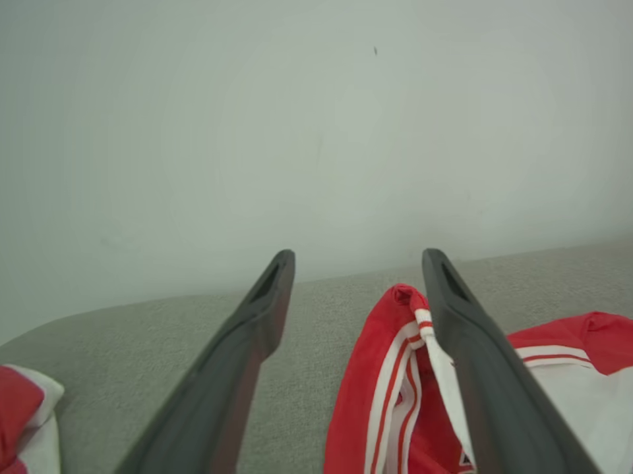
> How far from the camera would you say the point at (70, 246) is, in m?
approx. 0.455 m
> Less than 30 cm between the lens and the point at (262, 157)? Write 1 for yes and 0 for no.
0
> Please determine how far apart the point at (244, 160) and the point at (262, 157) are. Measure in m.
approx. 0.024 m
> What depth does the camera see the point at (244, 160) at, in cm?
approx. 42.8 cm
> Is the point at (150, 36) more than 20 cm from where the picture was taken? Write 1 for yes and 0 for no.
1
